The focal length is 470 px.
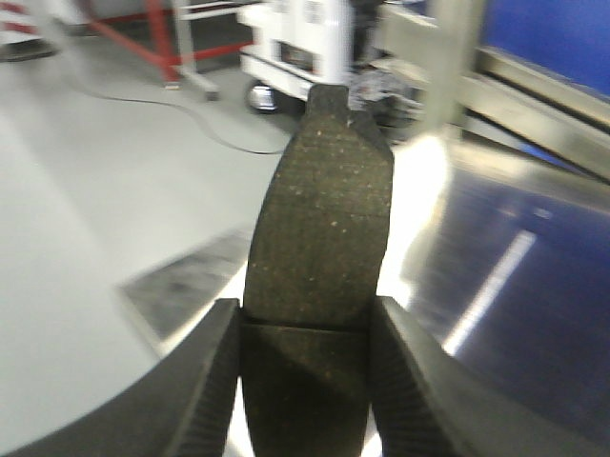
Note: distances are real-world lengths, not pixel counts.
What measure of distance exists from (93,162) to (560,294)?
2162mm

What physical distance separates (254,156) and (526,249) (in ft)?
6.135

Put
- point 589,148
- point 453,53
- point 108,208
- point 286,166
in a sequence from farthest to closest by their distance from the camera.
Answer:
point 108,208 > point 453,53 > point 589,148 > point 286,166

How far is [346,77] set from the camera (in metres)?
2.094

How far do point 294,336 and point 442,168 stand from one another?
522 mm

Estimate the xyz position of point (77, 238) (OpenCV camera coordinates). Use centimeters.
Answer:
(-83.0, 9.3, 174.3)

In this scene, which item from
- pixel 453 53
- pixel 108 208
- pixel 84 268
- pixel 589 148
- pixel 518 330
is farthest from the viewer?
pixel 108 208

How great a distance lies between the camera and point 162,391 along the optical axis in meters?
0.077

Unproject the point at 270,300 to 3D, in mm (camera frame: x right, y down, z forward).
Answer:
(-9, 22, 121)

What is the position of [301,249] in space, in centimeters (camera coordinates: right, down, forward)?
(0.0, 0.9, 11.9)

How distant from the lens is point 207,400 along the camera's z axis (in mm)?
79

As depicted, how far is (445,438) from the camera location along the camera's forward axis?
0.209 feet

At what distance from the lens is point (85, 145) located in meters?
2.317

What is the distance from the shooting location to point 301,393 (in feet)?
0.402

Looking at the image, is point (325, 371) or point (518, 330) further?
point (518, 330)

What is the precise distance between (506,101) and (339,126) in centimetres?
60.7

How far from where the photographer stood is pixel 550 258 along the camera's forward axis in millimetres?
464

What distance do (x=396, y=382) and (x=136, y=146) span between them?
7.924 ft

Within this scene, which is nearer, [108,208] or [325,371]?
[325,371]

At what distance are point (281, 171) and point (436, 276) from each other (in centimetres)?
35.9

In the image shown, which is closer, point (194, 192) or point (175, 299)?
point (175, 299)

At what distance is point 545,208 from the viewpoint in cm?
53.0

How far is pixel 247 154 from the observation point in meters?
2.277
